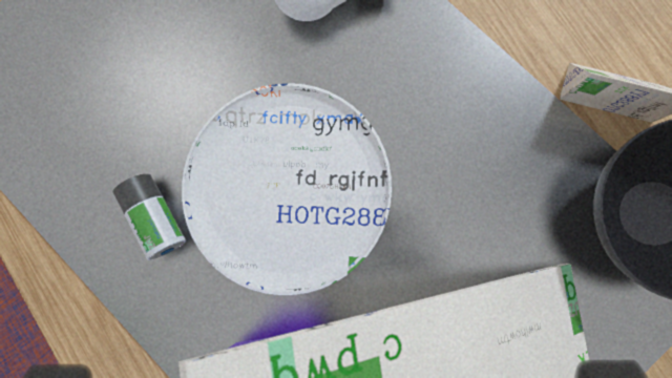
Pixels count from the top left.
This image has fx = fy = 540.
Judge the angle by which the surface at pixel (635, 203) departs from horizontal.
0°.
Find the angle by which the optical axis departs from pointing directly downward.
7°.
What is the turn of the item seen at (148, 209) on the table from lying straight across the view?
60°.
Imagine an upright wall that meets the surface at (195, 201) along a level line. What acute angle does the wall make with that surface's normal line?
31°.
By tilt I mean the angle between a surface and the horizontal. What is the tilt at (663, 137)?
64°.
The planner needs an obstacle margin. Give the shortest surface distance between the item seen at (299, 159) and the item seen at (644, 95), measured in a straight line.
0.117 m.
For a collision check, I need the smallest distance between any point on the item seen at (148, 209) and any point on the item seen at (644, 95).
0.256 m.
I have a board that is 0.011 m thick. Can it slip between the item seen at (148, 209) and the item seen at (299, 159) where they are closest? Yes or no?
No.
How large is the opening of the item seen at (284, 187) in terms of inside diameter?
0.132 m.
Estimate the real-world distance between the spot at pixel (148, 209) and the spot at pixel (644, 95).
0.298 m.
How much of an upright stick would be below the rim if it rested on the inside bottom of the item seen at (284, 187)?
0.009 m.
